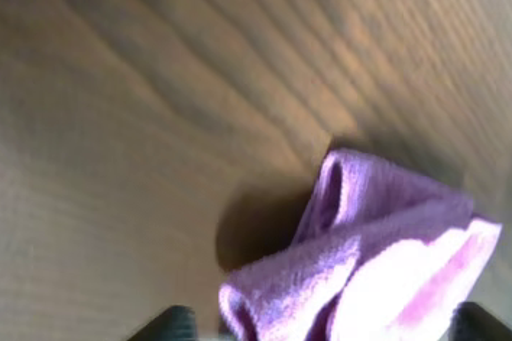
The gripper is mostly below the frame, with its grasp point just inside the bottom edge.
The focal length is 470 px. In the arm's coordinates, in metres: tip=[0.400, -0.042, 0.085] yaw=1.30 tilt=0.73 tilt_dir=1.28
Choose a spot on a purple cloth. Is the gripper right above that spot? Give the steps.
Purple cloth: pixel (337, 309)
Spot straight below the gripper: (125, 164)
Gap right in the image ~ 0.061 m
Gap up in the image ~ -0.072 m
Image right, in the arm's axes = (cos(yaw), sin(yaw)) = (cos(1.30), sin(1.30)) = (0.267, 0.964)
Image up, in the arm's axes = (-sin(yaw), cos(yaw)) = (-0.964, 0.267)
Move = gap right * image right + gap up * image up = 0.061 * (0.267, 0.964) + (-0.072) * (-0.964, 0.267) = (0.086, 0.040) m
Goal = tip + move = (0.400, -0.042) + (0.086, 0.040) = (0.486, -0.002) m
Length of the move = sqrt(0.086**2 + 0.040**2) = 0.095 m
Lined up (within 0.02 m)? 0.095 >= 0.02, so no
